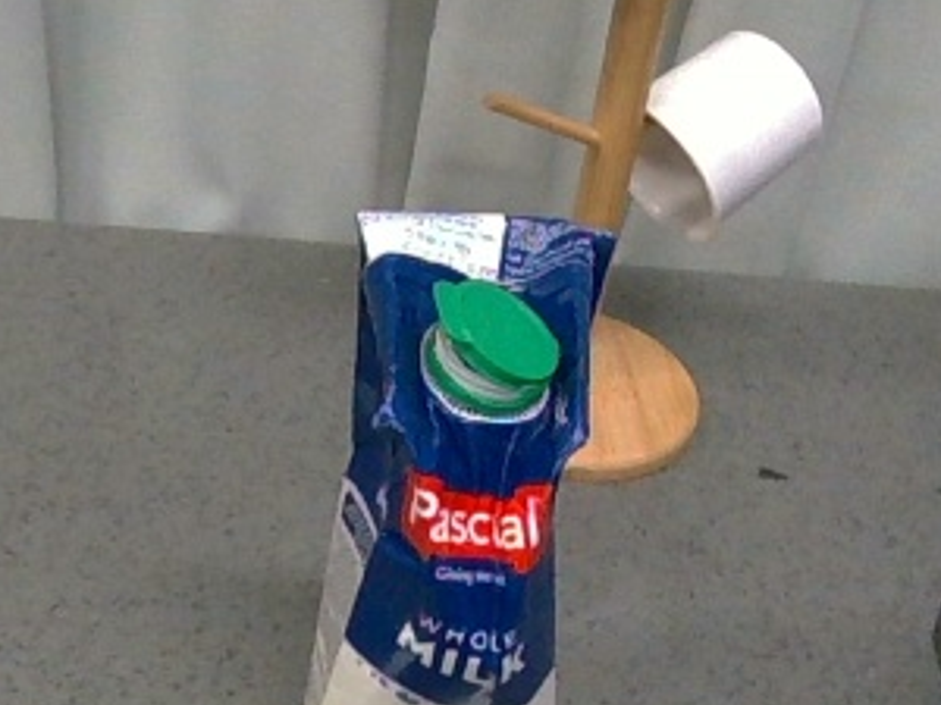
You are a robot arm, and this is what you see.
> The green cap less wide than 1.5 cm?
no
